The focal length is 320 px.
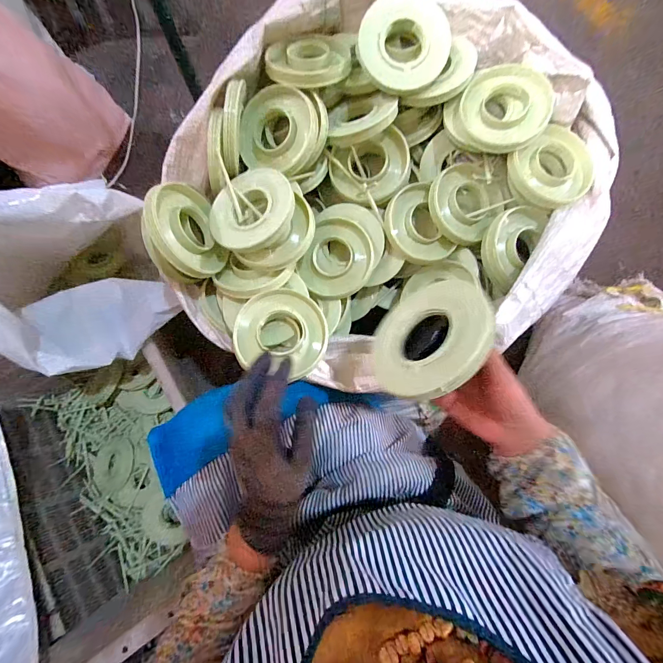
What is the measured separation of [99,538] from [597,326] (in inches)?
49.32

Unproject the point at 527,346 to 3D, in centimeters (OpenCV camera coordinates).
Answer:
(52.3, 4.0, 85.6)

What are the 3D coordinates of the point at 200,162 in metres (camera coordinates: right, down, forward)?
(-0.204, -0.265, 0.501)

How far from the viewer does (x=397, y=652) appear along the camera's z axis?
0.666ft

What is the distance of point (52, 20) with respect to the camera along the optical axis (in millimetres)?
1154

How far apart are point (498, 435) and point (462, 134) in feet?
1.51

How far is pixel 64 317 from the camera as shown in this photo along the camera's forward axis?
65.2 cm

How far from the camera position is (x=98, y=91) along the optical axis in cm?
100.3

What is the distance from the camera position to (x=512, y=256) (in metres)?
0.50

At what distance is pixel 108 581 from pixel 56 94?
49.29 inches

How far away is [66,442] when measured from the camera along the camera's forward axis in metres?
0.81

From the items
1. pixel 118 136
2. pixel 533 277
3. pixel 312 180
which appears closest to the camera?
pixel 533 277

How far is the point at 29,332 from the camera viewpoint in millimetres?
633

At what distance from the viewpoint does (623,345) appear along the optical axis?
0.59 meters

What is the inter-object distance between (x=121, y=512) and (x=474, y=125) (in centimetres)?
112.6

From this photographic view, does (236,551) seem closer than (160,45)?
Yes

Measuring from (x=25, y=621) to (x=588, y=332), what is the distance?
123.0 centimetres

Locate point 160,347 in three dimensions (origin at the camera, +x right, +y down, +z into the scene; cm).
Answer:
(-34.5, 3.3, 64.5)

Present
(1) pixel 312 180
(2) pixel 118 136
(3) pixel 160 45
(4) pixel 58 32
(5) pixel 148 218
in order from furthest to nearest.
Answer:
(4) pixel 58 32, (2) pixel 118 136, (3) pixel 160 45, (1) pixel 312 180, (5) pixel 148 218

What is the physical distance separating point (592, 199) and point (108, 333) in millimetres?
913

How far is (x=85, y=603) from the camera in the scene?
2.128ft

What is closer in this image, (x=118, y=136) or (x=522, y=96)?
(x=522, y=96)
